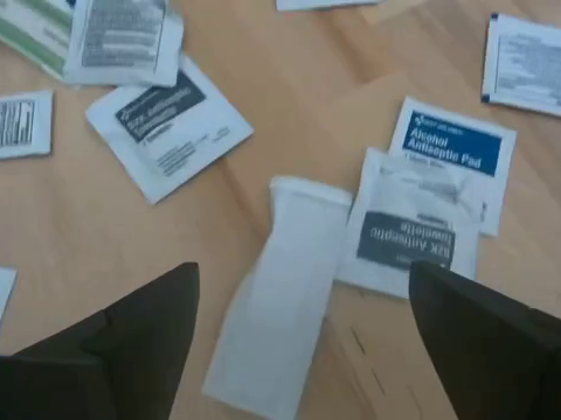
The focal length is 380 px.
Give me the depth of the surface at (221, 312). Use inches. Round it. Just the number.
6

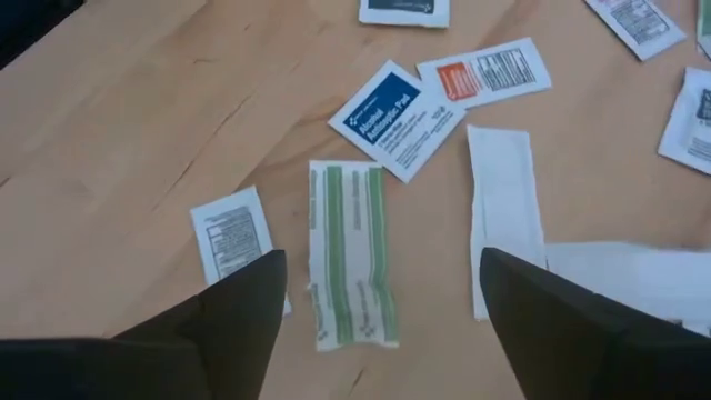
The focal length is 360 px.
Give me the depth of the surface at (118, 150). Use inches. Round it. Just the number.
7

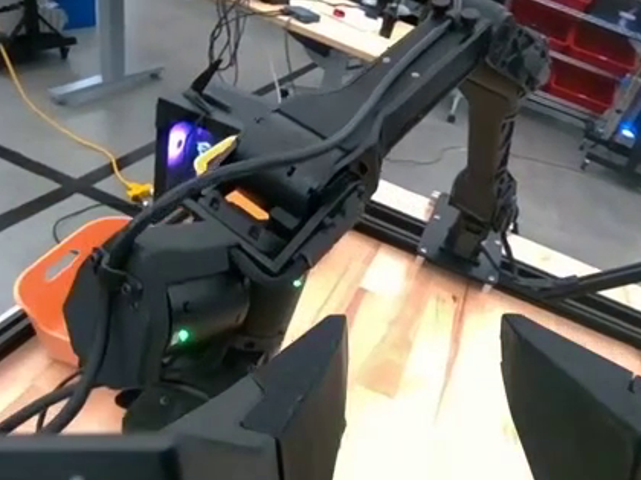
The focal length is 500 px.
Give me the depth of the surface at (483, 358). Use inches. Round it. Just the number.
23

